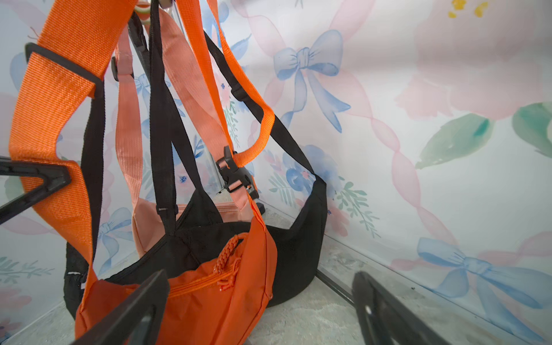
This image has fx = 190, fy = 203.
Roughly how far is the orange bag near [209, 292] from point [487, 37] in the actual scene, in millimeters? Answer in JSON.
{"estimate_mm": 438}
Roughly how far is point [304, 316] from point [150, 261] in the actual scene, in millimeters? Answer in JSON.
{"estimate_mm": 301}
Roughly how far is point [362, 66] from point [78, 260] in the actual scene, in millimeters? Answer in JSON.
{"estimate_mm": 475}
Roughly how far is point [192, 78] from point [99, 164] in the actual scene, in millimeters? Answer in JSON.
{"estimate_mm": 158}
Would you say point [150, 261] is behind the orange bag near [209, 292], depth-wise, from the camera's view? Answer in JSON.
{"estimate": true}
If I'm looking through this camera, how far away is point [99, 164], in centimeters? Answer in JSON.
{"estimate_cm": 23.5}
